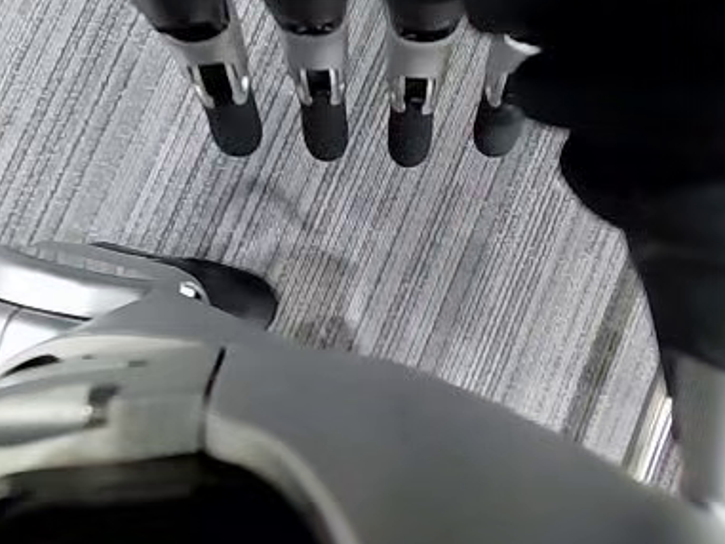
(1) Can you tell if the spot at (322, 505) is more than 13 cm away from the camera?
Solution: Nope
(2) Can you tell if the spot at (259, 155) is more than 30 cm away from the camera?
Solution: Yep
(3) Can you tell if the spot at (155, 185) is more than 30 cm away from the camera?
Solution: Yep
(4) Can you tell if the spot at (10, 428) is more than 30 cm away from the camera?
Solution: Nope
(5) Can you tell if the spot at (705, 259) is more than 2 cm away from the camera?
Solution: Yep
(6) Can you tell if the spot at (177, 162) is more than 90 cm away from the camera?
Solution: Nope
